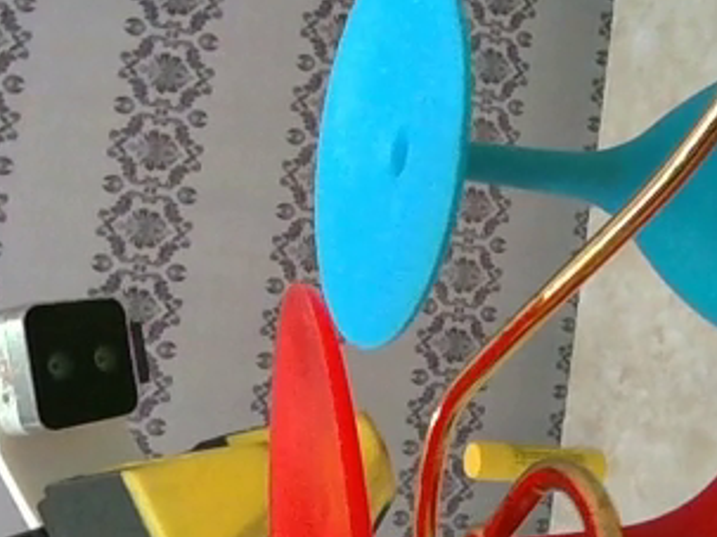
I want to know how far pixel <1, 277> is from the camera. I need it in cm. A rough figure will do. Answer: 68 cm
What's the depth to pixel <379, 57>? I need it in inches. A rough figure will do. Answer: 7 in
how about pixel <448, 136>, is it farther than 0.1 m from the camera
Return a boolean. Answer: true
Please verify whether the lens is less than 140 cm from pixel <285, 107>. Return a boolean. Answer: true
